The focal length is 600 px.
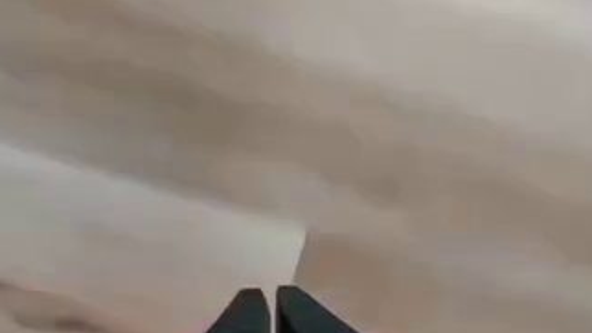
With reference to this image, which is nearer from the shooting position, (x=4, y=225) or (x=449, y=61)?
(x=4, y=225)

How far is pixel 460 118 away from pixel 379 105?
0.027 m

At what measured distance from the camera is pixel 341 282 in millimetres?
200

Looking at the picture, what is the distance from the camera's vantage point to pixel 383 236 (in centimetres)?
20.2

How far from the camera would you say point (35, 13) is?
0.184m

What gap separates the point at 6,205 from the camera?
0.597 feet

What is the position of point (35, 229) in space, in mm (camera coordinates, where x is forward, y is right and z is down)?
(183, -84, 20)

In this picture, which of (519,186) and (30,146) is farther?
(519,186)

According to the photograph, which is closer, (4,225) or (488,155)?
(4,225)

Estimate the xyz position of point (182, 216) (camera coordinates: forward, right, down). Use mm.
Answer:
(191, -37, 16)

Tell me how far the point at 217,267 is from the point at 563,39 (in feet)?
0.448

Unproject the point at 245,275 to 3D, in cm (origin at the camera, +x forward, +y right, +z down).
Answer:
(19.5, -1.7, 3.6)

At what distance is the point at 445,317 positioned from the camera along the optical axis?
0.206 metres

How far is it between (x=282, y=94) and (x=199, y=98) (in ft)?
0.088

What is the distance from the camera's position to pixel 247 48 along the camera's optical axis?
195mm

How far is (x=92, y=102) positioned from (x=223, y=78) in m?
0.043

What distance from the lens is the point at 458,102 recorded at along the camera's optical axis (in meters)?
0.207

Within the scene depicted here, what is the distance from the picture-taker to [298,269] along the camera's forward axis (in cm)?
19.8

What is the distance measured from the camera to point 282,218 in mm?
197

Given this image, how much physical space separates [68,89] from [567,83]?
16.4 cm
